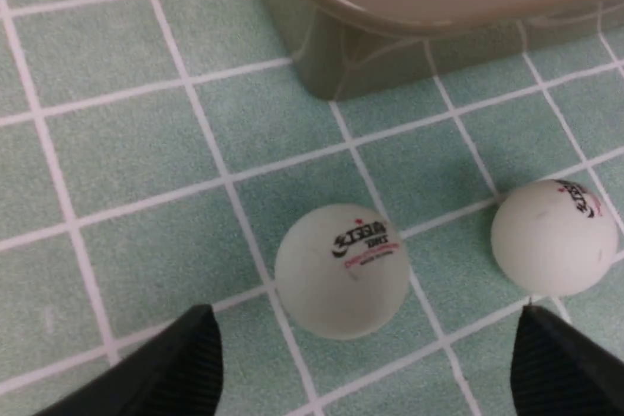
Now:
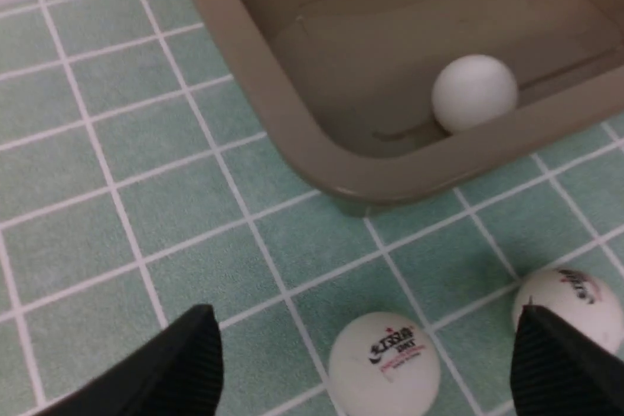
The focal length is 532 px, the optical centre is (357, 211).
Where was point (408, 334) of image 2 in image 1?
[381, 229]
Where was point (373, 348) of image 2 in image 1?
[337, 240]
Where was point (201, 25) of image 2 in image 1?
out of view
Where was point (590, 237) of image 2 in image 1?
[578, 160]
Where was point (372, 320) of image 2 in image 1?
[336, 211]
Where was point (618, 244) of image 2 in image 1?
[606, 170]
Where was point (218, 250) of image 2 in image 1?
[144, 114]
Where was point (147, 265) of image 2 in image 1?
[47, 118]
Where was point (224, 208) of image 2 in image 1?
[155, 64]
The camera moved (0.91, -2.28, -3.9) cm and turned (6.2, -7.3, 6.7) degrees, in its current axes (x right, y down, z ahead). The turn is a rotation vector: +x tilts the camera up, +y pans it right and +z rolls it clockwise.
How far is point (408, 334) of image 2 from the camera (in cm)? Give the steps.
Same point in image 1: (381, 229)
Lens distortion: small
Corrected for the turn = (381, 229) rotated by (-6.2, 7.3, -6.7) degrees = (456, 281)
Parallax in y = 281 − 334 = -53 px
Pixels from centre = 281 − 211 = 70 px
Depth = (focal length × move down − pixels from centre × move ahead) ÷ parallax = (532 × (-2.28) − 70 × (-3.9)) ÷ (-53) = (-1212.96 − (-273)) ÷ (-53) = -939.96 ÷ (-53) = 17.7 cm
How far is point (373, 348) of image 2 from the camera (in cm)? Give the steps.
Same point in image 1: (337, 240)
Lens distortion: small
Corrected for the turn = (337, 240) rotated by (-6.2, 7.3, -6.7) degrees = (412, 297)
Parallax in y = 297 − 348 = -51 px
Pixels from centre = 297 − 211 = 86 px
Depth = (focal length × move down − pixels from centre × move ahead) ÷ parallax = (532 × (-2.28) − 86 × (-3.9)) ÷ (-51) = (-1212.96 − (-335.4)) ÷ (-51) = -877.56 ÷ (-51) = 17.2 cm
